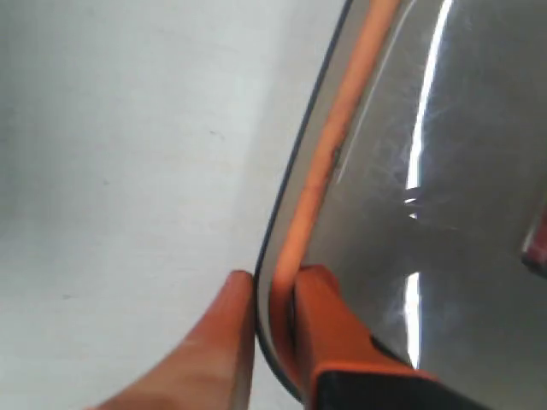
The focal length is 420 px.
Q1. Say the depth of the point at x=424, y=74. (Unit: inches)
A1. 6.3 in

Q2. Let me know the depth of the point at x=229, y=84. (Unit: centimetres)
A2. 15.2 cm

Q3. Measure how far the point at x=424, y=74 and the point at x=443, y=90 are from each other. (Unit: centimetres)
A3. 1.0 cm

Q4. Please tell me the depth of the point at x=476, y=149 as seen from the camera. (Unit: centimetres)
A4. 16.7 cm

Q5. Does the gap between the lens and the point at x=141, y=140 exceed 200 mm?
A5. No

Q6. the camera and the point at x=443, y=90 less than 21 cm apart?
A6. Yes

